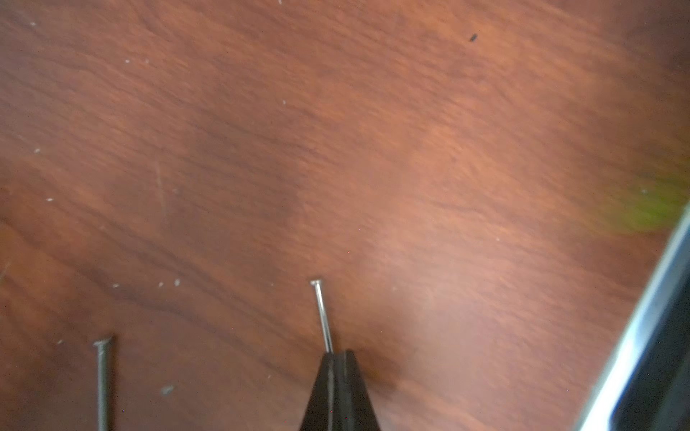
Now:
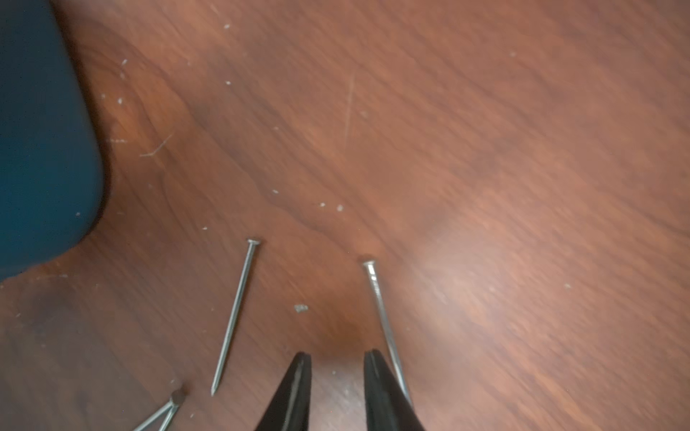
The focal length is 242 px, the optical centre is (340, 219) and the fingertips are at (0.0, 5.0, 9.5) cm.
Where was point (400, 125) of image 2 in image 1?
[209, 191]
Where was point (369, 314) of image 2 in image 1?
[232, 375]
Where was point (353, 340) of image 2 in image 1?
[222, 405]
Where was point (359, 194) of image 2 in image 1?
[191, 263]
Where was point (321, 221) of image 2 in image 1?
[164, 300]
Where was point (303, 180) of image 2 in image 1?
[137, 267]
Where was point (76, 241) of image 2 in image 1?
out of view
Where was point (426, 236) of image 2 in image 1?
[259, 282]
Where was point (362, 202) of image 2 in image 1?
[194, 270]
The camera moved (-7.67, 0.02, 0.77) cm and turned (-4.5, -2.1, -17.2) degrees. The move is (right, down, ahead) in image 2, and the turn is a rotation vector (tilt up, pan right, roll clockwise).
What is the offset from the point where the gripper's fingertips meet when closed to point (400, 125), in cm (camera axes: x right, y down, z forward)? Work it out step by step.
Match in image 1: (209, 191)
Lens distortion: small
With the camera's turn undone = (209, 191) rotated by (4.5, 2.1, 17.2) degrees = (235, 136)
Shift in x = 235 - 400 = -165 px
Pixels from centre = 235 - 340 = -105 px
Depth = (focal length * move right - pixels from centre * move ahead) / shift = (242 * (-7.67) - (-105) * 0.77) / (-165) = (-1856.14 - (-80.85)) / (-165) = -1775.29 / (-165) = 10.8 cm
Right of the camera: about 2.7 cm
Down from the camera: about -3.9 cm
From the fingertips = (right, down, depth) - fingertips = (2.7, -3.9, 10.8) - (0.0, 5.0, 9.5) = (2.7, -8.9, 1.3) cm
Between the fingers? no
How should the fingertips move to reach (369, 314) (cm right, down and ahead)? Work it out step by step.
Match in image 1: (232, 375)
Lens distortion: small
With the camera's turn undone = (232, 375) rotated by (4.5, 2.1, 17.2) degrees = (210, 312)
Shift in x = 210 - 369 = -159 px
Pixels from centre = 210 - 340 = -130 px
Depth = (focal length * move right - pixels from centre * move ahead) / shift = (242 * (-7.67) - (-130) * 0.77) / (-159) = (-1856.14 - (-100.1)) / (-159) = -1756.04 / (-159) = 11.0 cm
Right of the camera: about 1.4 cm
Down from the camera: about 4.1 cm
From the fingertips = (right, down, depth) - fingertips = (1.4, 4.1, 11.0) - (0.0, 5.0, 9.5) = (1.4, -0.9, 1.5) cm
Between the fingers? no
